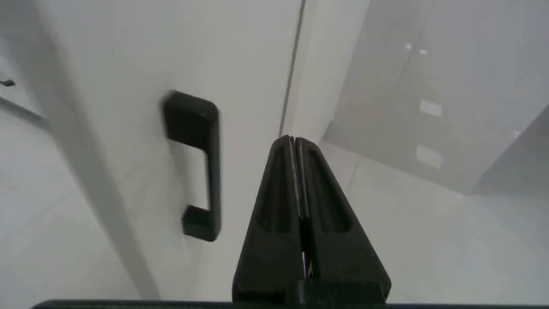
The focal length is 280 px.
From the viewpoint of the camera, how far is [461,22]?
721mm

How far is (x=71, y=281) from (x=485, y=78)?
1.222 m

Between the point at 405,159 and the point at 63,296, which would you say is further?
the point at 405,159

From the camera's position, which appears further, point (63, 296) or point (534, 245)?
point (534, 245)

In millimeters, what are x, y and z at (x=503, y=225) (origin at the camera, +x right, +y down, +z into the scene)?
(840, 256, 1016)

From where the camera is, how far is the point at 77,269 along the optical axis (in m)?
0.730

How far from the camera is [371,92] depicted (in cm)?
93.0

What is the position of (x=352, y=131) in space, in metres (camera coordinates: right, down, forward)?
(0.295, -0.085, 1.039)

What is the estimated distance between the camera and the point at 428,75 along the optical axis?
0.827 metres

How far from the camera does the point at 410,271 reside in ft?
2.724

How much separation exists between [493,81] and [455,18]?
20.8 centimetres

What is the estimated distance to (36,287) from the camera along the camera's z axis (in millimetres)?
687

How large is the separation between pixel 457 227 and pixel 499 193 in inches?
13.37

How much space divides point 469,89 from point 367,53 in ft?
1.009

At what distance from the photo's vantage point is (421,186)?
1107 millimetres

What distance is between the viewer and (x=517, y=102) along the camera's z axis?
0.768 metres

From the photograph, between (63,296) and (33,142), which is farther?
(33,142)
